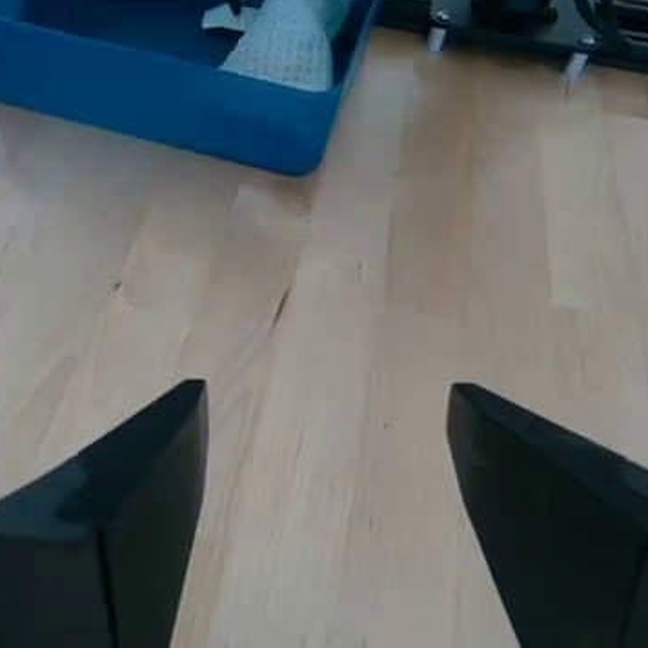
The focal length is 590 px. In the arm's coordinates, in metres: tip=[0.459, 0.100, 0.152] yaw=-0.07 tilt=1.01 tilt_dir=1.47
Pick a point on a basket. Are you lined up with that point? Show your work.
Basket: at (157, 75)
Spot straight below the gripper: (269, 607)
Offset right in the picture ≈ -0.068 m
Offset up in the picture ≈ 0.266 m
Picture right, in the arm's axes = (cos(yaw), sin(yaw)) = (cos(-0.07), sin(-0.07)) = (0.998, -0.070)
Picture up, in the arm's axes = (-sin(yaw), cos(yaw)) = (0.070, 0.998)
Move = offset right × picture right + offset up × picture up = -0.068 × (0.998, -0.070) + 0.266 × (0.070, 0.998) = (-0.049, 0.270) m
Goal = tip + move = (0.459, 0.100) + (-0.049, 0.270) = (0.410, 0.370) m
Distance to move = √((-0.049)² + 0.270²) = 0.274 m
Lined up (within 0.02 m)? 0.274 ≥ 0.02, so no
